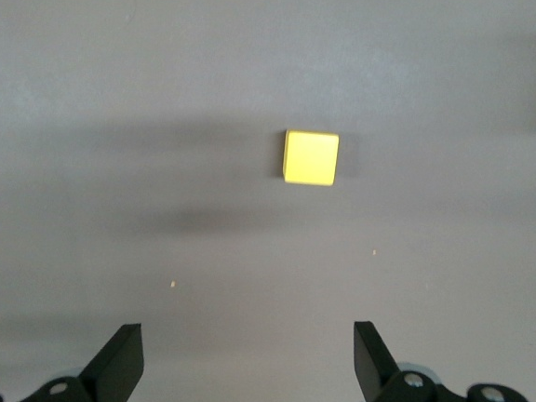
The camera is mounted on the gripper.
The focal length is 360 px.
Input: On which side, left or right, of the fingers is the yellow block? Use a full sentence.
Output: Horizontally, the yellow block is offset from the gripper to the right.
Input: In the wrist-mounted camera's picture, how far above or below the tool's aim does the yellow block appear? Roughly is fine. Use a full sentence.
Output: In the wrist view, the vertical jog that puts the tool tip in line with the yellow block is 8 centimetres up.
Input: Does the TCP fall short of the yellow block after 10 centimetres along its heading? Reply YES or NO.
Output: YES
